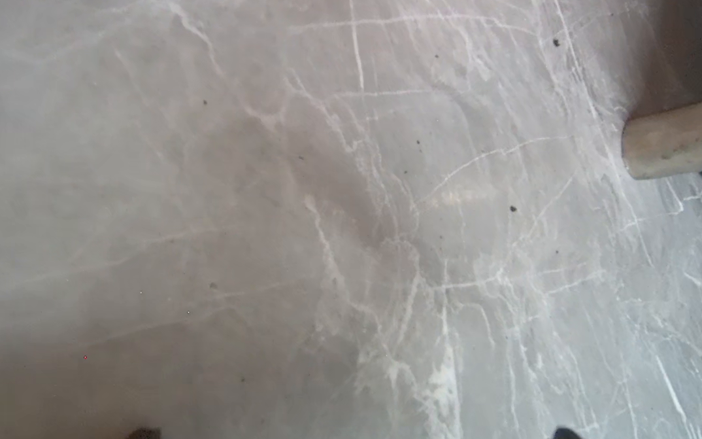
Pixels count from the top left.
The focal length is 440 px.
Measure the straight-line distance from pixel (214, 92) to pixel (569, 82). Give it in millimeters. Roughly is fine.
139 mm

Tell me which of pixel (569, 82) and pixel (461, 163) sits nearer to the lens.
Pixel (461, 163)

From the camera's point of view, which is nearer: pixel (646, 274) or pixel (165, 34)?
Pixel (165, 34)

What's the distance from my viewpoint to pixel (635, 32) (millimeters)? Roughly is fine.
197 mm

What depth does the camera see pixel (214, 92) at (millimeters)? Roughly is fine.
112 mm

